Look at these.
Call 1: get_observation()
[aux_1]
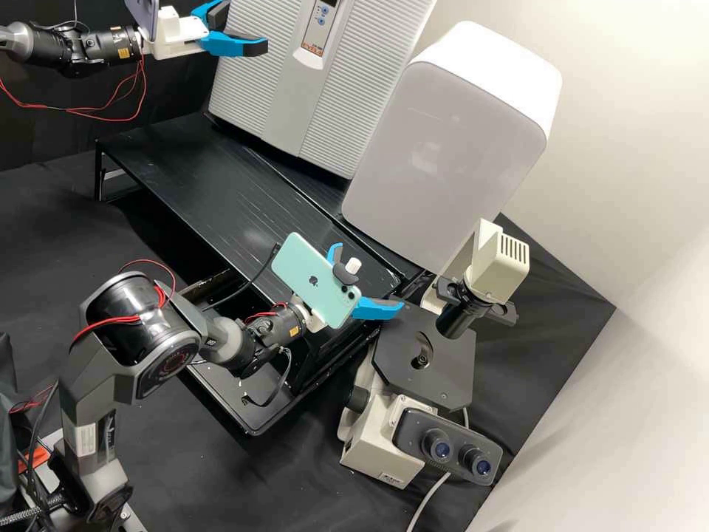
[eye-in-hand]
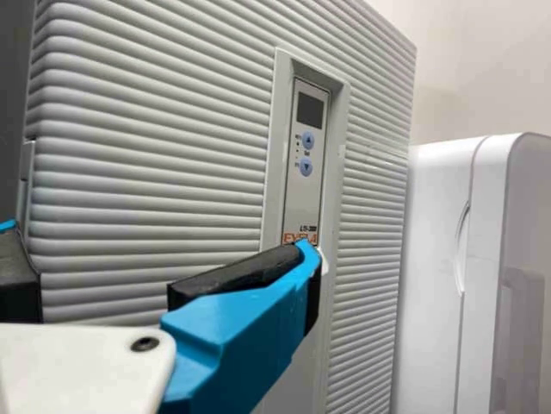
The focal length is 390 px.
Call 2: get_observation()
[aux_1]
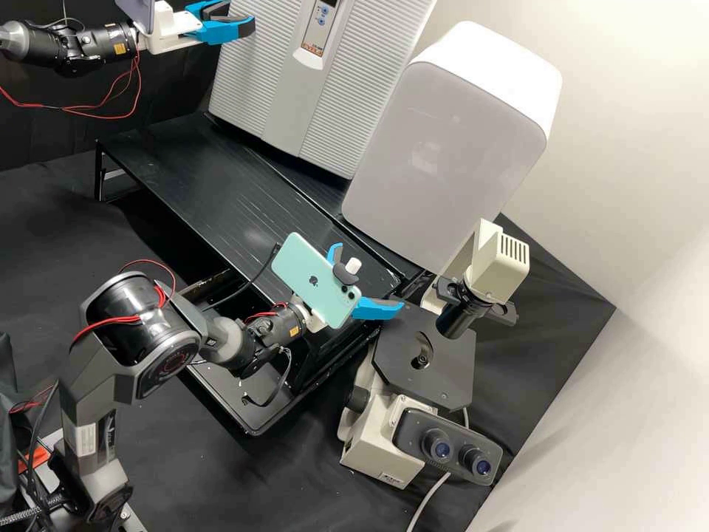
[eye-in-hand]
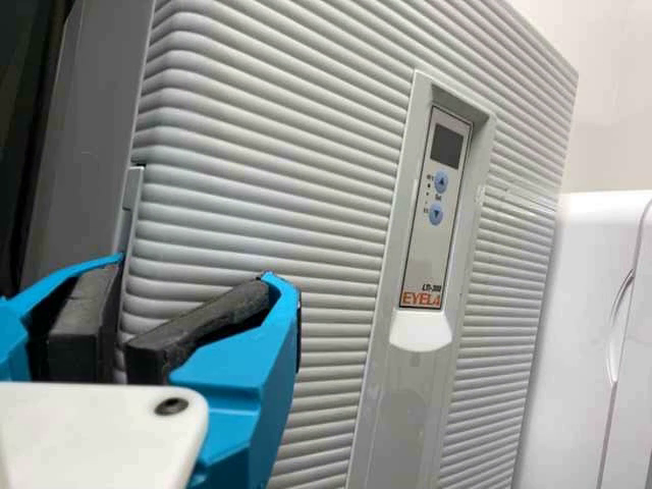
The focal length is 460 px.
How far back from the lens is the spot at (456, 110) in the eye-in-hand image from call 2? 10.2 inches
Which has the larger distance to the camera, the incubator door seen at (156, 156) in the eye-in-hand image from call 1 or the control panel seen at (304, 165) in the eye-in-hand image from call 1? the control panel
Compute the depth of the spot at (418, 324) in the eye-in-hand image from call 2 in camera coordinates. 10.1 inches
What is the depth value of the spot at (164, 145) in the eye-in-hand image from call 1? 7.6 inches
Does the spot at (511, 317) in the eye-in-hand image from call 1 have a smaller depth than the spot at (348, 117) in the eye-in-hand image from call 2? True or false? false
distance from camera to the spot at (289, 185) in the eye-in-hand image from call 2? 7.7 inches
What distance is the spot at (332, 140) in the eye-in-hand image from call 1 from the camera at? 11.0 inches
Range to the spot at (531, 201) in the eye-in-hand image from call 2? 12.7 inches
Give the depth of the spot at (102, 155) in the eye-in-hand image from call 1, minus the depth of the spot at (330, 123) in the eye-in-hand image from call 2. -1.1 inches
